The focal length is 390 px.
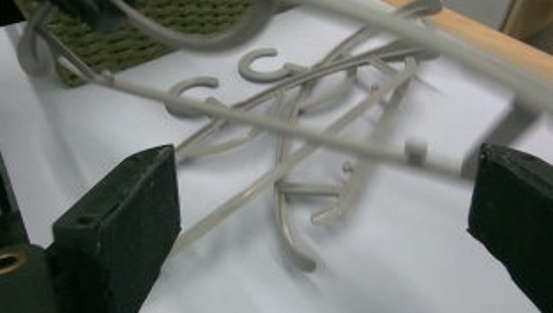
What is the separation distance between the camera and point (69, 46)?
391mm

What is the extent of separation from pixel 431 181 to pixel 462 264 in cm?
7.5

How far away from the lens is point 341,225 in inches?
11.55

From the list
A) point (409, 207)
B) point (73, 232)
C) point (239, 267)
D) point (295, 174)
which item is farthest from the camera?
point (295, 174)

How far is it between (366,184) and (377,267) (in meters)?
0.07

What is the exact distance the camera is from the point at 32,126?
0.38 m

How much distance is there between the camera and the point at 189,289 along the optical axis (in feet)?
0.87

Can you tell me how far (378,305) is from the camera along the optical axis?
0.25 m

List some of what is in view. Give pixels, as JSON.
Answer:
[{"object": "raised hanger", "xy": [341, 4]}]

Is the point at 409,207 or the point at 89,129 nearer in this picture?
the point at 409,207

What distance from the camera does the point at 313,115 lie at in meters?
0.38

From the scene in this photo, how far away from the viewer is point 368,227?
291 mm

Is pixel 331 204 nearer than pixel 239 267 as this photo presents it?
No

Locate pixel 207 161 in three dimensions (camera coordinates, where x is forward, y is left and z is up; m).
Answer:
(0.341, 0.060, -0.004)

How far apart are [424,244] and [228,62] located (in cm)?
28.9

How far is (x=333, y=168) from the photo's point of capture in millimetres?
331

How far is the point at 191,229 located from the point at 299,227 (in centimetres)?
8.0

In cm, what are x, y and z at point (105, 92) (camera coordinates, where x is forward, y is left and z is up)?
(41.1, 18.2, 6.8)
